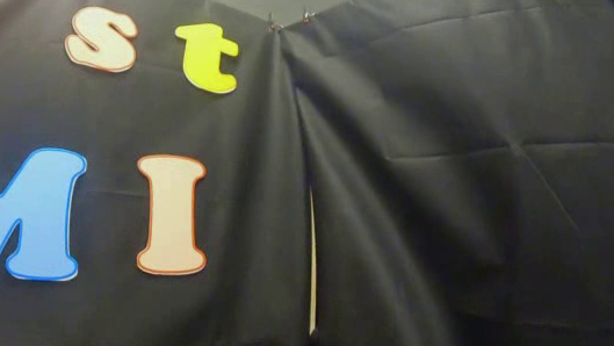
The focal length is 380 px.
Q: Give the 3D distance separating the spot at pixel <202, 86> and the spot at pixel <188, 71>.
Options: 2.0 centimeters | 1.1 centimeters | 6.0 centimeters | 3.5 centimeters
A: 6.0 centimeters
Q: distance camera the spot at pixel <236, 110>
Options: 52.4 centimeters | 100.4 centimeters | 192.4 centimeters
A: 100.4 centimeters
Q: Distance of the spot at pixel <282, 301> from the lens?
Options: 88.9 centimeters | 185.8 centimeters
A: 88.9 centimeters
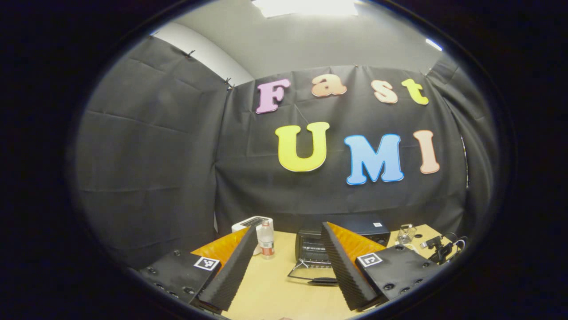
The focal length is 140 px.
Q: Give the 3D distance separating the spot at pixel <316, 175> and the spot at pixel <277, 87>.
Options: 86.0 centimeters | 172.2 centimeters
A: 86.0 centimeters
Q: distance camera the spot at pixel <245, 256>
Options: 20.5 centimeters | 44.6 centimeters | 9.4 centimeters | 97.1 centimeters
A: 9.4 centimeters
Q: Distance of the spot at pixel <328, 164> from the lens?
Options: 80.1 centimeters | 154.9 centimeters | 41.4 centimeters
A: 80.1 centimeters
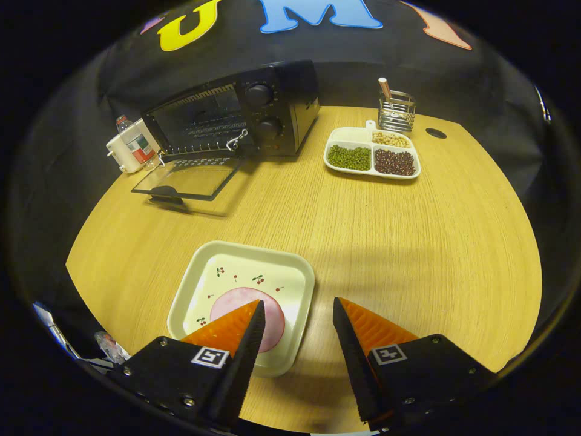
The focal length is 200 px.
Q: Give the 3D distance separating the spot at pixel <178, 324> and the spot at pixel <445, 277>.
Options: 57.5 centimeters | 29.4 centimeters
A: 29.4 centimeters
Q: distance camera the spot at pixel <419, 210>
Options: 20.3 centimeters | 10.2 centimeters
A: 20.3 centimeters
Q: Distance of the spot at pixel <323, 290> from the lens?
Options: 3.8 centimeters | 1.8 centimeters | 17.2 centimeters | 8.1 centimeters
A: 17.2 centimeters
